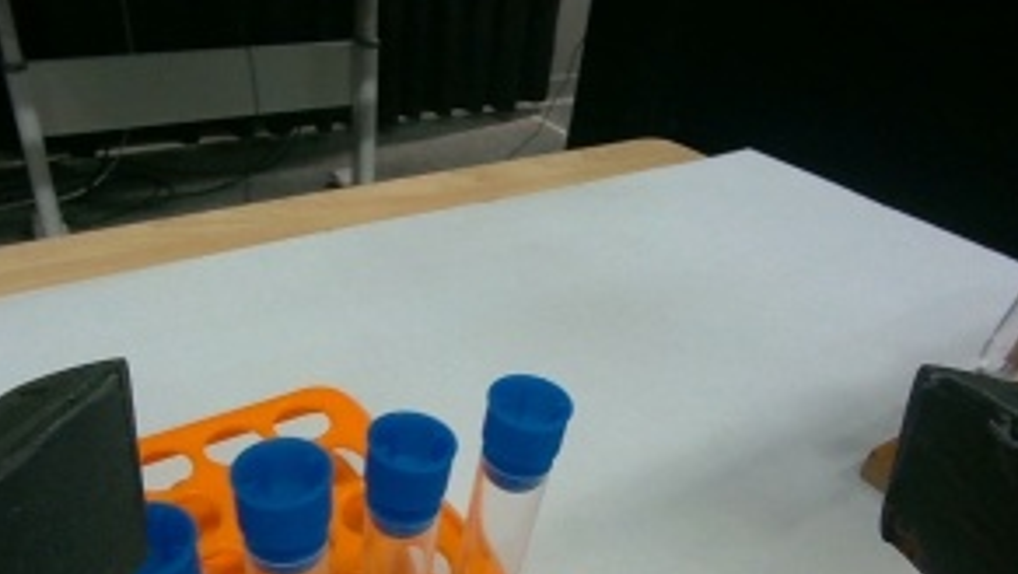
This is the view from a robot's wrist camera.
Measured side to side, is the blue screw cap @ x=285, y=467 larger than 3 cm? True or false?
False.
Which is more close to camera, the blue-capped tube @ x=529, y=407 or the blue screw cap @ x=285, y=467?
The blue screw cap.
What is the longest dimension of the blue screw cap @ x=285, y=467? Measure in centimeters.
2.2 cm.
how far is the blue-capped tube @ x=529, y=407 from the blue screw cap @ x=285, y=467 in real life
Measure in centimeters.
4.8 cm.
